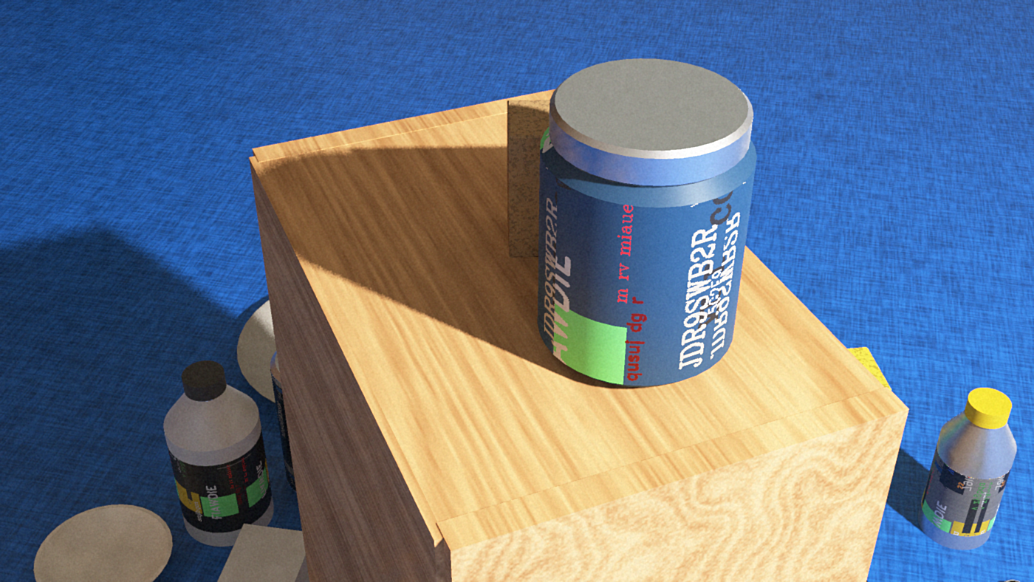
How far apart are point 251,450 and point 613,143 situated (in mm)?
562

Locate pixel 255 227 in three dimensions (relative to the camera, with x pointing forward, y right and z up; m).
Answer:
(1.317, -0.270, 0.065)

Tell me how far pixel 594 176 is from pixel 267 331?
2.452ft

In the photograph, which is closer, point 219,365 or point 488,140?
point 488,140

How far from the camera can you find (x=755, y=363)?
52.2 cm

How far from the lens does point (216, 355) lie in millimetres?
1151

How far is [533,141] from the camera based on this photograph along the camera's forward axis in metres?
0.545

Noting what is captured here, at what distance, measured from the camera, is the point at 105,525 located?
972mm

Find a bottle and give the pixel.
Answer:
(217, 457)

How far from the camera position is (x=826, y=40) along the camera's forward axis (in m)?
1.673

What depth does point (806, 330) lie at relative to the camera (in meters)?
0.539

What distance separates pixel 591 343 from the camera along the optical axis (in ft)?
1.627

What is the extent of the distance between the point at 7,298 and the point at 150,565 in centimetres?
39.9

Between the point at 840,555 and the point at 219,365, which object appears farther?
the point at 219,365

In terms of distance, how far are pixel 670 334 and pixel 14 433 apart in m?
0.760

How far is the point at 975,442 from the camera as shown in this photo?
91.5 cm

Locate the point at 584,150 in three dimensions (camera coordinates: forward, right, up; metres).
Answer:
(0.453, 0.024, 0.050)

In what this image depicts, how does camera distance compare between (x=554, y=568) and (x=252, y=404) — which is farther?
(x=252, y=404)
